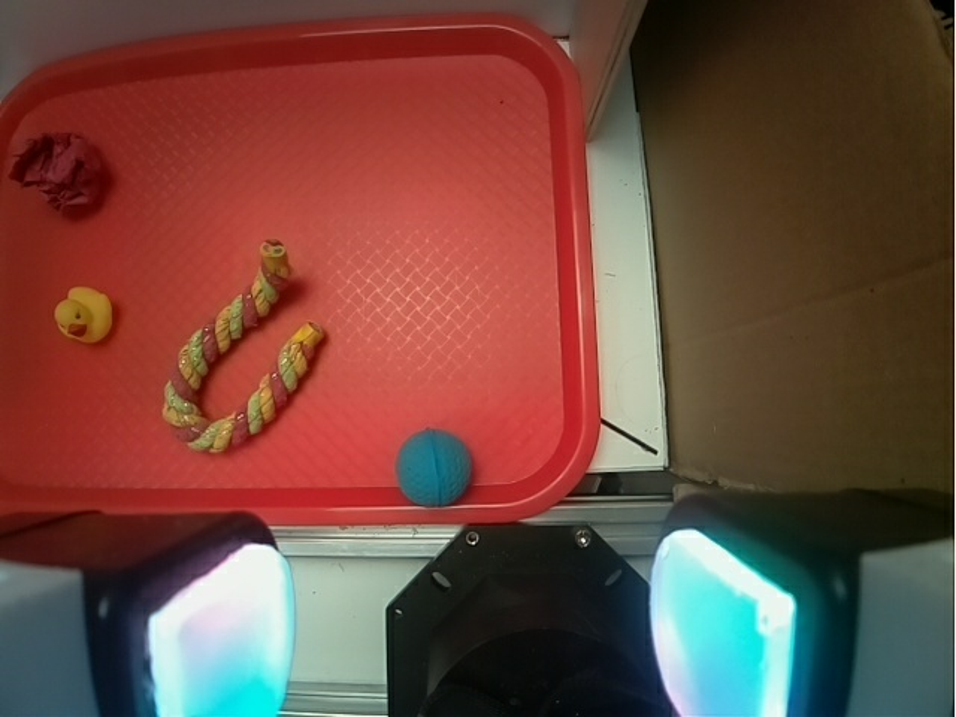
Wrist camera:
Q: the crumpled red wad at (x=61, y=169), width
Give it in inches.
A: 2.1 in
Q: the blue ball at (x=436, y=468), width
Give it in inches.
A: 1.5 in
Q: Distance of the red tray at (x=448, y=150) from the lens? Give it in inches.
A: 12.0 in
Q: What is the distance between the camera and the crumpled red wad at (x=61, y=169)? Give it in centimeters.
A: 27.9 cm
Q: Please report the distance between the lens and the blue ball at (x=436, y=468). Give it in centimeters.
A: 25.1 cm
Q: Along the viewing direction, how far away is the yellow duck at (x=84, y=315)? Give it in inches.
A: 11.1 in
